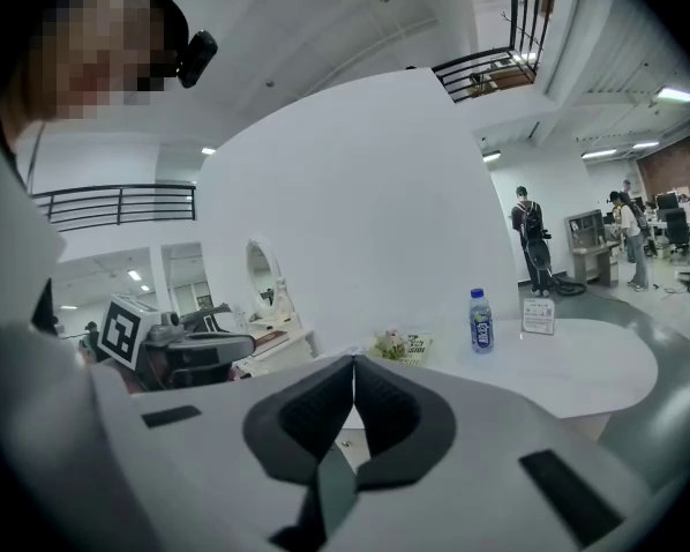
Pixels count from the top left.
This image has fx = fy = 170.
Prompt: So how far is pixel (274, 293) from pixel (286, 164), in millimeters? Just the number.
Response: 1044

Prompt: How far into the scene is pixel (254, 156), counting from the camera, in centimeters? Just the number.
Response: 140

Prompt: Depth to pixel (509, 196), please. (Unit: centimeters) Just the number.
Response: 217

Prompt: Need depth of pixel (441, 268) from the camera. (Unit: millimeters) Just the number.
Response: 722

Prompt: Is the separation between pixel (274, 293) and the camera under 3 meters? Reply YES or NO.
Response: YES

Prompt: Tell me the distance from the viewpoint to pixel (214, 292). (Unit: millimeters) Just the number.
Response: 2720

